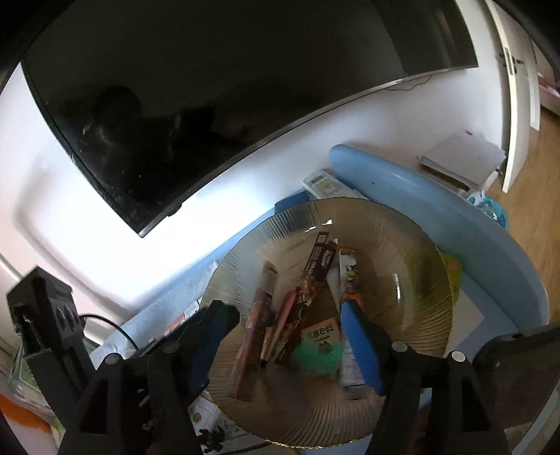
Q1. The brown flat box seen at (320, 334) or the long dark snack box seen at (319, 266), farther from camera? Answer in a sentence.
A1. The long dark snack box is farther.

Q2. Estimate the distance between the camera and the big ribbed amber plate seen at (417, 266). Tell me briefly.
A2. Somewhere near 19.1 cm.

Q3. Range to the orange-ended stick pack seen at (348, 277)? Tell me briefly.
A3. 24.6 cm.

Q4. Along the viewing direction, how far away is point (423, 276)? Tell me briefly.
A4. About 18.2 cm.

Q5. What depth does the camera see point (406, 246) at? Tell me briefly.
A5. Around 20.5 cm.

Q6. Could you estimate how far point (152, 208) is from the camera? Answer in a sentence.
A6. Point (152, 208) sits about 25.1 cm away.

